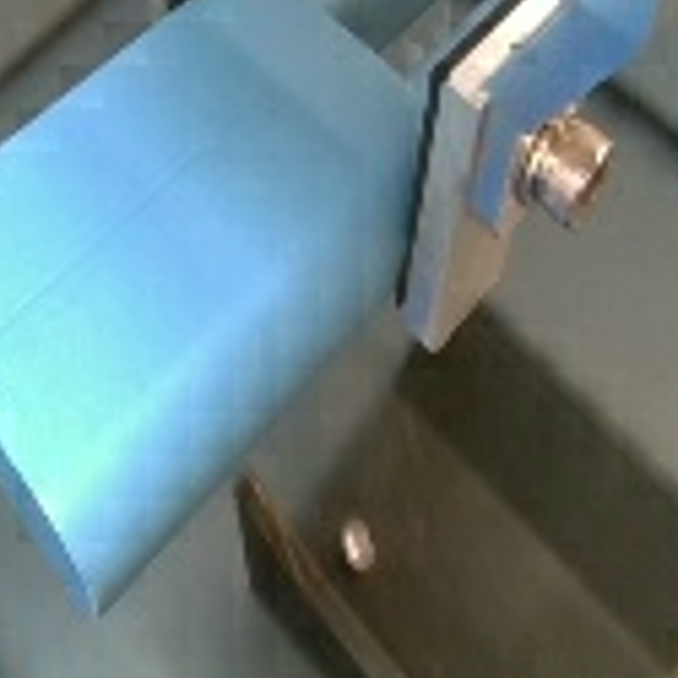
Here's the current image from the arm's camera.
[INFO] camera depth of the surface at (x=225, y=149): 5.2 in
[INFO] estimated depth of the surface at (x=561, y=62): 4.3 in
[INFO] depth to the surface at (x=588, y=181): 4.3 in
[INFO] depth at the surface at (x=214, y=344): 4.5 in
[INFO] the surface at (x=420, y=621) depth (from camera): 11.4 in
[INFO] depth reading for the surface at (x=621, y=203): 14.3 in
[INFO] the surface at (x=376, y=273) camera distance: 5.3 in
